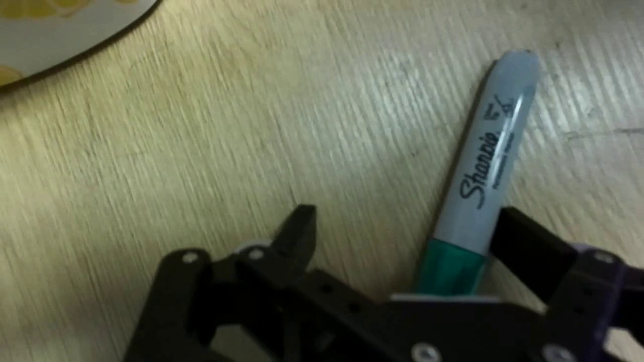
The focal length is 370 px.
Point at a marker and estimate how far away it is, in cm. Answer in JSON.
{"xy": [455, 257], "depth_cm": 14.3}
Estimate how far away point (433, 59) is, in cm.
16.7
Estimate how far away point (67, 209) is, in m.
0.158
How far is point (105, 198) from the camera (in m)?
0.158
